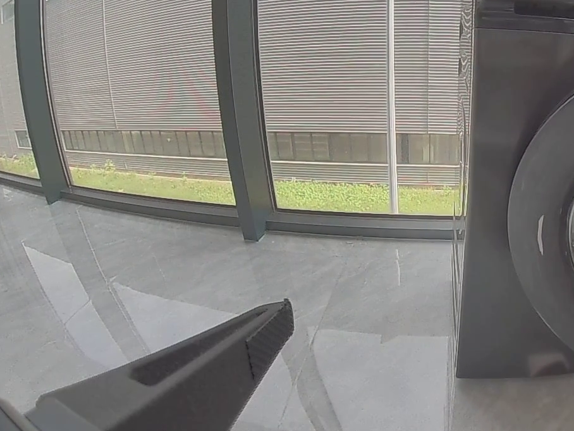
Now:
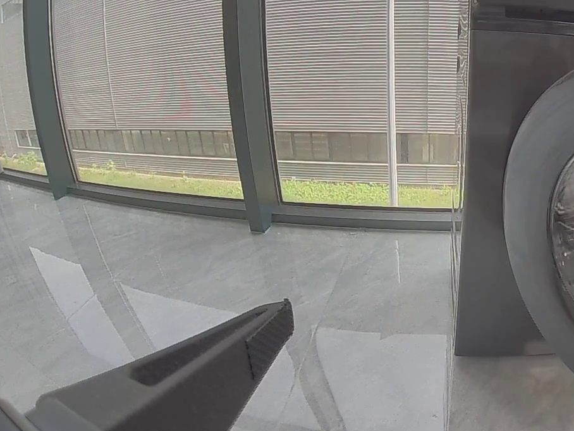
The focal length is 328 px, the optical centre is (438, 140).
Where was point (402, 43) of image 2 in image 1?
[402, 43]
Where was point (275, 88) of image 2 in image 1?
[271, 89]
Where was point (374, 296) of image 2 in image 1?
[372, 310]
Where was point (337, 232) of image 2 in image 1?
[334, 241]
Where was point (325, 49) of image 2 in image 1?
[321, 51]
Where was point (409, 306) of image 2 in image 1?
[409, 321]
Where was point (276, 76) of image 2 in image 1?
[273, 76]
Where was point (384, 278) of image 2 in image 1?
[382, 290]
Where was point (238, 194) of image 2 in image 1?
[231, 200]
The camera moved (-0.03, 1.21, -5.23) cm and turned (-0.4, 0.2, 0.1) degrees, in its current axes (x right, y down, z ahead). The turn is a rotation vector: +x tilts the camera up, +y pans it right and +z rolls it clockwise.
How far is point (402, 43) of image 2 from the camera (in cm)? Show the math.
Same point in image 1: (402, 43)
Lens distortion: small
With the camera's turn undone = (402, 43) rotated by (0.4, -0.2, -0.1) degrees = (401, 41)
Disparity in y = 41 - 43 = -2 px, too small to triangulate
Depth by eye ≈ 112.4 cm
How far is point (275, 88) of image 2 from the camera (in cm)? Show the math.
Same point in image 1: (271, 89)
Lens distortion: too large to triangulate
Depth by eye ≈ 117.2 cm
